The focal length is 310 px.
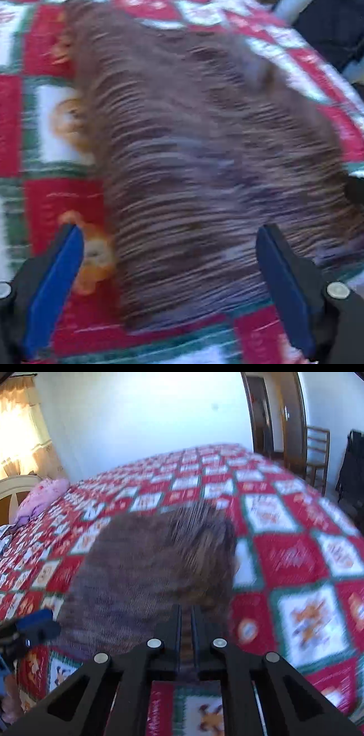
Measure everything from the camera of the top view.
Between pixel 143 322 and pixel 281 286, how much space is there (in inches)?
2.99

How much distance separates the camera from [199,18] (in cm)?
42.9

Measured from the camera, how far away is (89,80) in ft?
0.683

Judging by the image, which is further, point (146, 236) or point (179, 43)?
point (179, 43)

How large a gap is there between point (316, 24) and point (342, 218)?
1992 millimetres

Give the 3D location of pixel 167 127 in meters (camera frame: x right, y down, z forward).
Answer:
(-0.009, -0.033, 0.185)

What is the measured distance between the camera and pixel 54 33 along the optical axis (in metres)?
0.269

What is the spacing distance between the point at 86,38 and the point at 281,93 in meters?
0.192

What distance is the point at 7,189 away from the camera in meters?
0.160

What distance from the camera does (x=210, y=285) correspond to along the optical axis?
148mm

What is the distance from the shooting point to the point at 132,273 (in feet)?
0.460

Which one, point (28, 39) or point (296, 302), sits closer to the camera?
point (296, 302)

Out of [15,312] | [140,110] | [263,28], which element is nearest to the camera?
[15,312]

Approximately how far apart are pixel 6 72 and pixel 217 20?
35.9 centimetres

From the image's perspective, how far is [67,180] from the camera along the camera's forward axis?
181 mm

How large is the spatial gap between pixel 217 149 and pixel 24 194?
12.4 cm

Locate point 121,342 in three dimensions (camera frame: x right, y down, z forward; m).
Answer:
(-0.029, 0.081, 0.139)

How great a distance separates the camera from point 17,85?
0.683 feet

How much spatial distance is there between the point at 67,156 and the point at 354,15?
2010 mm

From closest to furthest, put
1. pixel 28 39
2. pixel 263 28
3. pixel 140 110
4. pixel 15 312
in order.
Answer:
pixel 15 312
pixel 140 110
pixel 28 39
pixel 263 28

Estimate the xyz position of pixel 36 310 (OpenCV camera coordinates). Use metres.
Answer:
(-0.037, 0.035, 0.070)

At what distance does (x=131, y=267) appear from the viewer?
0.142 meters

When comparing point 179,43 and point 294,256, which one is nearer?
point 294,256
